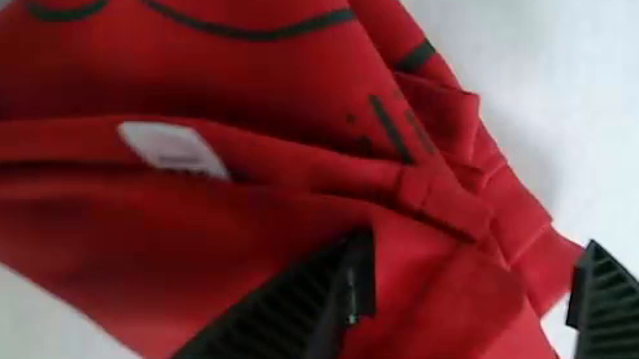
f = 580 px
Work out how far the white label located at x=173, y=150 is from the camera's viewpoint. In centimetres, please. About 13.2 centimetres from the camera.
